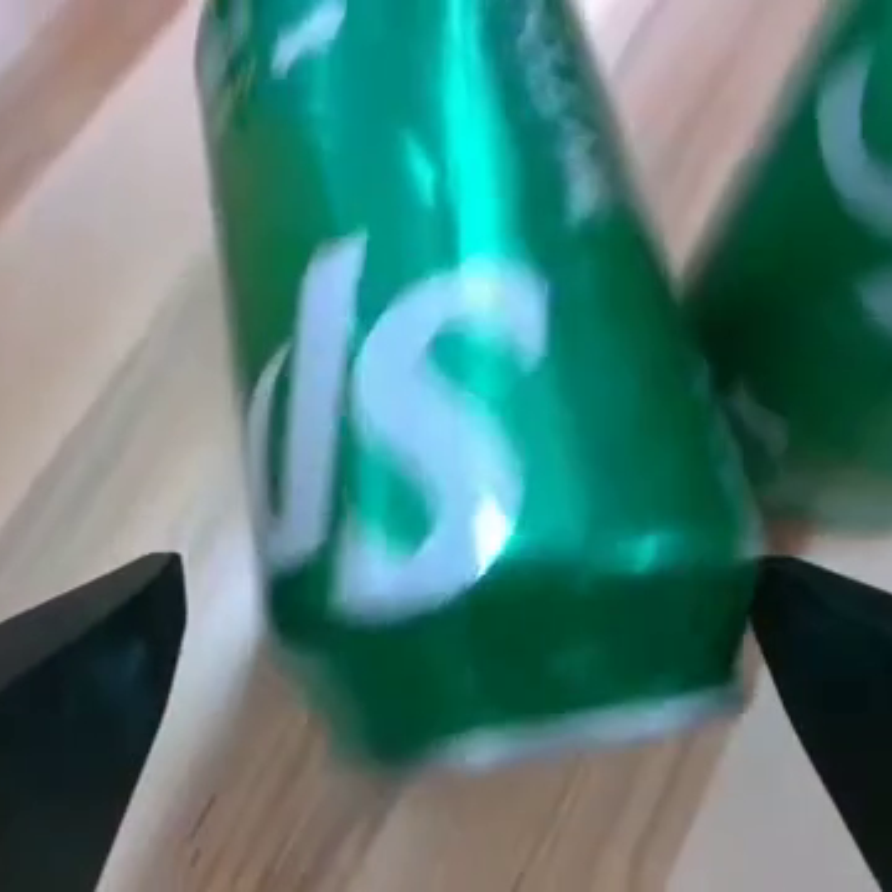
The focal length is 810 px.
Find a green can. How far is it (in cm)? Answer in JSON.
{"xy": [504, 519], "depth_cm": 8.2}
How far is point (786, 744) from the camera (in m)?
0.136
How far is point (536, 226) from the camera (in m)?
0.092
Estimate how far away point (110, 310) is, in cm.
16.5
